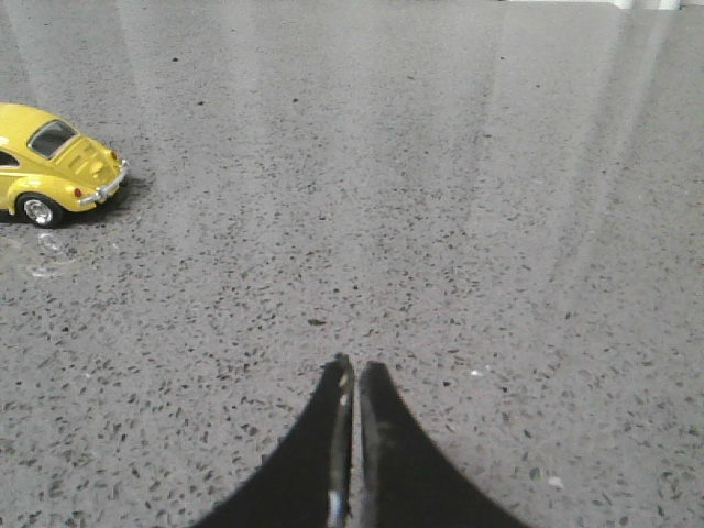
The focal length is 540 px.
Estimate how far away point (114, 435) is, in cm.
15.3
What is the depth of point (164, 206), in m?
0.250
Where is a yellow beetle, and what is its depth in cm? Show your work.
Pixel: (57, 171)
Edge pixels: (24, 216), (69, 126)
Size in the image = sqrt((69 - 24)^2 + (216 - 126)^2) = 101 px
Physical size ≈ 4.4 cm
Distance from the camera = focal length * physical size / size in the image = 540 * 4.4 / 101 = 23.5 cm
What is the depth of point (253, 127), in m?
0.320
